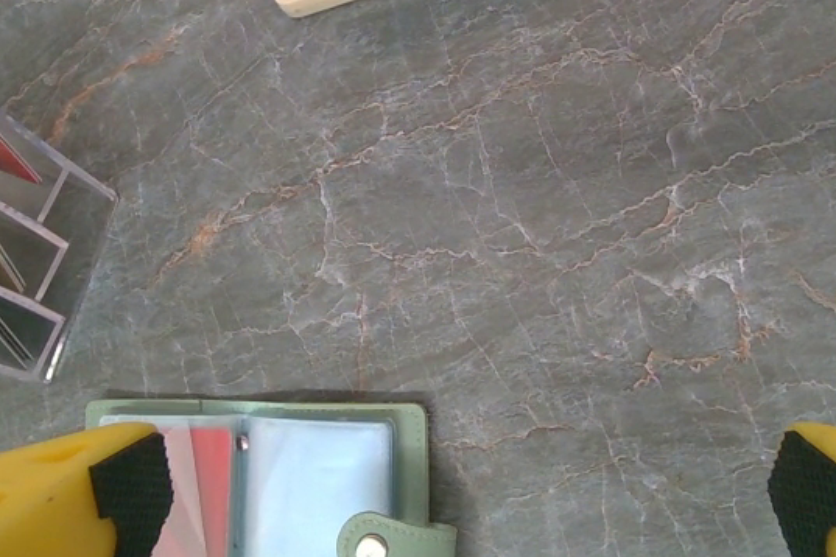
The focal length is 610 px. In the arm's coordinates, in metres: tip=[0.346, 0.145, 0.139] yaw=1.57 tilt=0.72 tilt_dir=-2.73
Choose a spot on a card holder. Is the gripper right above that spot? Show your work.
Card holder: at (338, 523)
Where the gripper would land: (586, 391)
Offset right in the picture ≈ -0.086 m
Offset up in the picture ≈ -0.046 m
Picture right, in the arm's axes = (cos(yaw), sin(yaw)) = (cos(1.57), sin(1.57)) = (0.001, 1.000)
Picture up, in the arm's axes = (-sin(yaw), cos(yaw)) = (-1.000, 0.001)
Move = offset right × picture right + offset up × picture up = -0.086 × (0.001, 1.000) + (-0.046) × (-1.000, 0.001) = (0.046, -0.086) m
Target = tip + move = (0.346, 0.145) + (0.046, -0.086) = (0.392, 0.059) m
Length of the move = √(0.046² + (-0.086)²) = 0.098 m
Lined up (within 0.02 m)? 0.098 ≥ 0.02, so no
